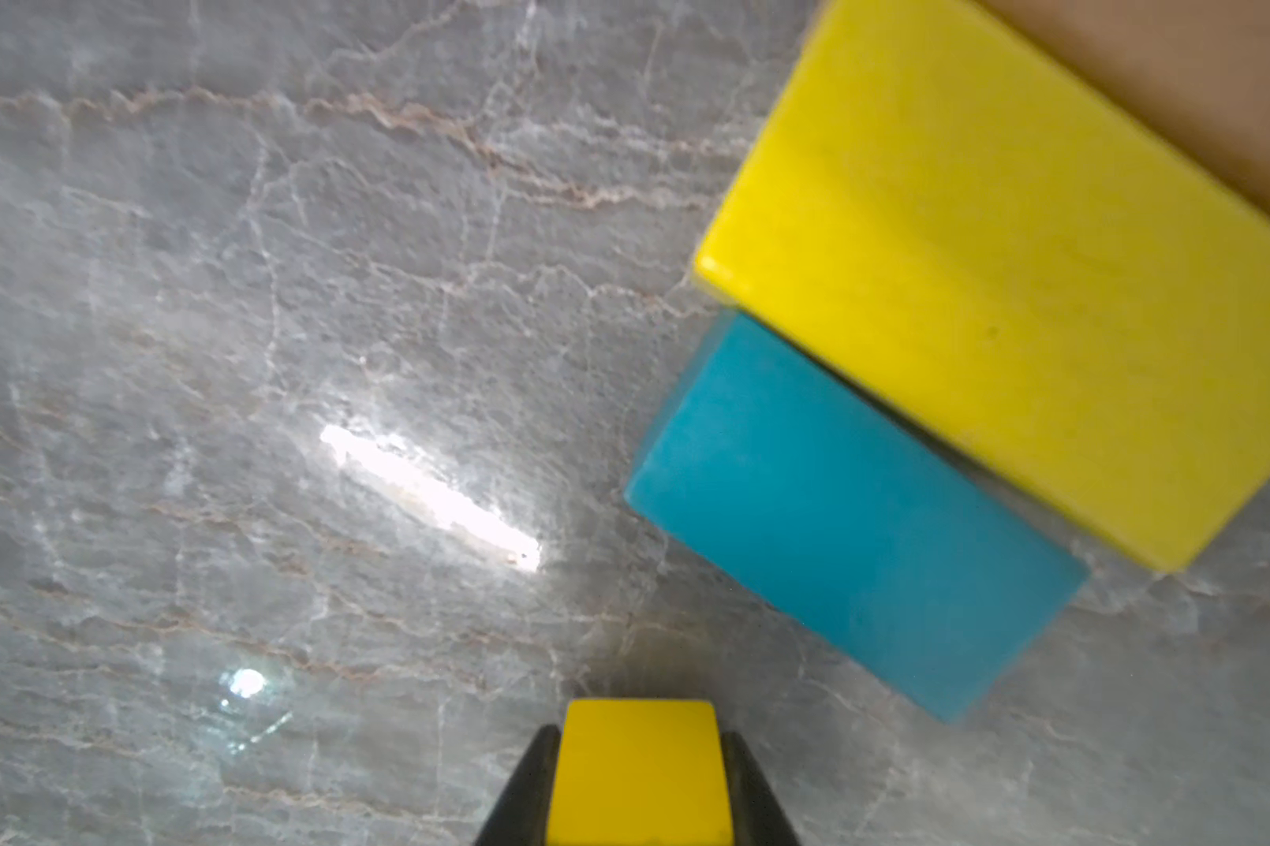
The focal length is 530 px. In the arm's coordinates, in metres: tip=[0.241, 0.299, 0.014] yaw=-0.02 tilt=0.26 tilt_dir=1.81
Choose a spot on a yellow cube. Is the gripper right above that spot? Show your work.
Yellow cube: at (640, 786)
Spot straight below the gripper: (635, 763)
Gap right in the image ≈ 0.002 m
Gap up in the image ≈ 0.008 m (as if seen from straight overhead; perspective puts the point's pixel below the landing spot)
Image right, in the arm's axes = (cos(yaw), sin(yaw)) = (cos(-0.02), sin(-0.02)) = (1.000, -0.020)
Image up, in the arm's axes = (-sin(yaw), cos(yaw)) = (0.020, 1.000)
Move = gap right * image right + gap up * image up = 0.002 * (1.000, -0.020) + 0.008 * (0.020, 1.000) = (0.002, 0.008) m
Goal = tip + move = (0.241, 0.299) + (0.002, 0.008) = (0.243, 0.307) m
Distance to move = sqrt(0.002^2 + 0.008^2) = 0.008 m
Lined up (within 0.02 m)? 0.008 < 0.02, so yes
